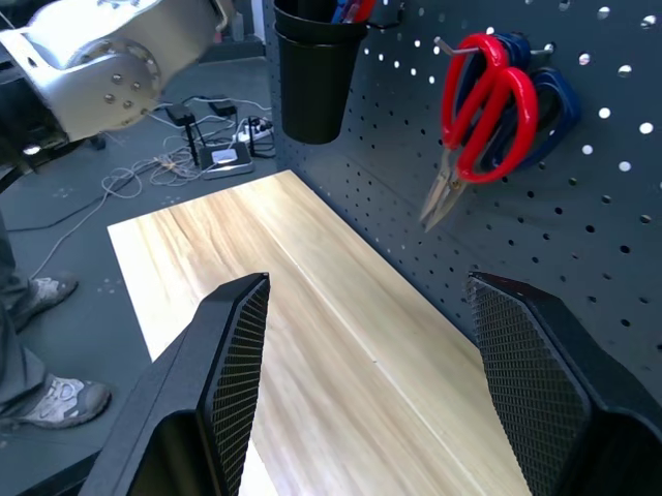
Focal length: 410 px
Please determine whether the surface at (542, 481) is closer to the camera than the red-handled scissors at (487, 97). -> yes
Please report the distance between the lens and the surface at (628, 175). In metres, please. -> 0.23
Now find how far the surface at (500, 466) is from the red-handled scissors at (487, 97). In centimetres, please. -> 28
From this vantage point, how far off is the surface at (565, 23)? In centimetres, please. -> 23
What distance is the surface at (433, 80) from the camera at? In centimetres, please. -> 34
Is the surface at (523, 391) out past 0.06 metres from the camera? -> yes
